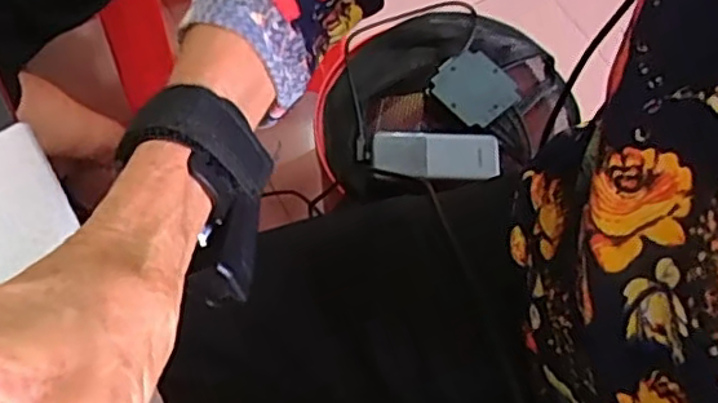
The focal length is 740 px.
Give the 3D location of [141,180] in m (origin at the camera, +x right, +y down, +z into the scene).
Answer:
(-0.074, -0.007, 0.253)

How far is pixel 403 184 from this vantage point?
720 mm

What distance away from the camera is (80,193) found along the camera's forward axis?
102.5 centimetres

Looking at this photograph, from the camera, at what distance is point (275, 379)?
1.592ft

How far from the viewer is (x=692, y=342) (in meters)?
0.303

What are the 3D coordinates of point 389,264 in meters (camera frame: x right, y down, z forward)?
(0.021, 0.043, 0.505)

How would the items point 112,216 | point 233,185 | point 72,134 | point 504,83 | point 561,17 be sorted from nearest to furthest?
1. point 112,216
2. point 233,185
3. point 504,83
4. point 72,134
5. point 561,17

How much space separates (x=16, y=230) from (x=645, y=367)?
0.947 ft

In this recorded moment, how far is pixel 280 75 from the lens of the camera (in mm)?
311

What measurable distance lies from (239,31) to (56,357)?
14.1cm

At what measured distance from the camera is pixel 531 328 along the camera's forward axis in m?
0.454

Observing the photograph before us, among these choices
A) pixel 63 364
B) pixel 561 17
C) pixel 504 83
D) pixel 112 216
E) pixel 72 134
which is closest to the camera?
pixel 63 364

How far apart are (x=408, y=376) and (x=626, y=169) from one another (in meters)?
0.231

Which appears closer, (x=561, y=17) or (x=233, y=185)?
(x=233, y=185)

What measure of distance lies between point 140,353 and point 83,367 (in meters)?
0.017

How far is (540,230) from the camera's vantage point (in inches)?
17.73

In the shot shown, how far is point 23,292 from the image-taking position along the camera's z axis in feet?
0.731

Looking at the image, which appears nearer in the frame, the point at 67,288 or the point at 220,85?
the point at 67,288

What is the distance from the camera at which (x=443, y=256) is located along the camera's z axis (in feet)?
1.642

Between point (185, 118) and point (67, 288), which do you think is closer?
point (67, 288)

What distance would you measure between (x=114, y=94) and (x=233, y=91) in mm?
1018

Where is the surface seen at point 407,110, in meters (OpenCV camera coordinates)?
(0.053, -0.099, 0.808)

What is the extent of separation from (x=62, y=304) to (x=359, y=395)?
289 millimetres
